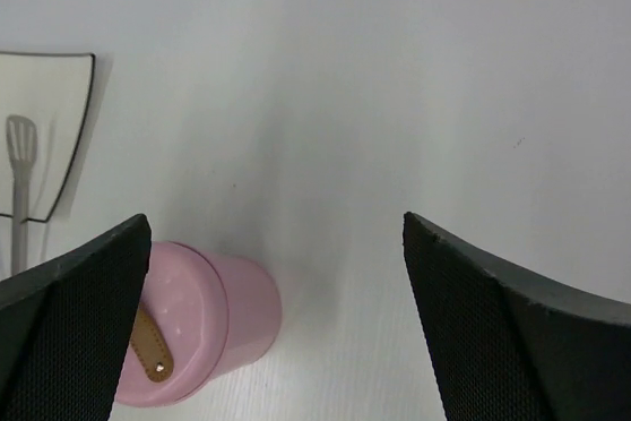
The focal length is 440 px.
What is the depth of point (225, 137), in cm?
49.1
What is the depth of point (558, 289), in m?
0.085
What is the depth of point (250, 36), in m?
0.521
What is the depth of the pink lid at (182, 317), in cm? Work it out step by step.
Real size ≈ 9.4 cm
Endpoints: (161, 404), (198, 254)
Size in the image = √((198 - 161)² + (404 - 254)²) = 154 px
Depth = focal length · real size / size in the image = 440 · 9.4 / 154 = 26.9 cm
